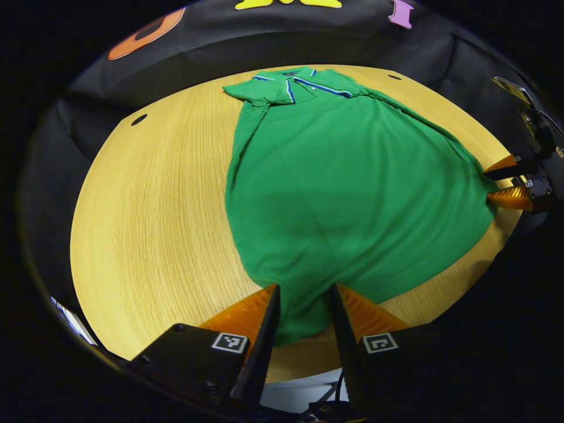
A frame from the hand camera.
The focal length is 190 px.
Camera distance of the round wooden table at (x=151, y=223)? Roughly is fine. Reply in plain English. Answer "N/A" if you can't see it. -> By my estimate, the round wooden table at (x=151, y=223) is 165 mm from the camera.
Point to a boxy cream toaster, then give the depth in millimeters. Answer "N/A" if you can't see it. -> N/A
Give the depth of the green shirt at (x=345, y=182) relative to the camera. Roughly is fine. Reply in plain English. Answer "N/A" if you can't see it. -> The green shirt at (x=345, y=182) sits 164 mm from the camera.
